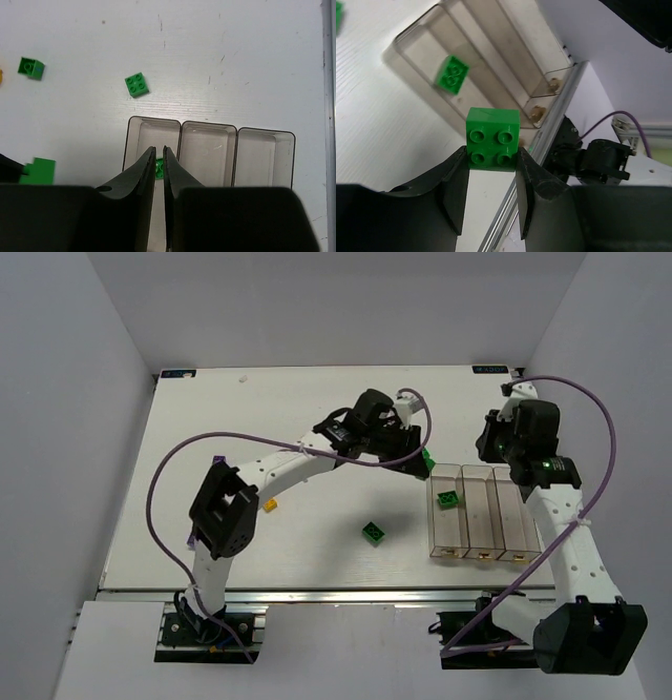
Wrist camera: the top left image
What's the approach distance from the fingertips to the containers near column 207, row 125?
144 millimeters in the pointing direction.
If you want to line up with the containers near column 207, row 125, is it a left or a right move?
Right, judging by the image.
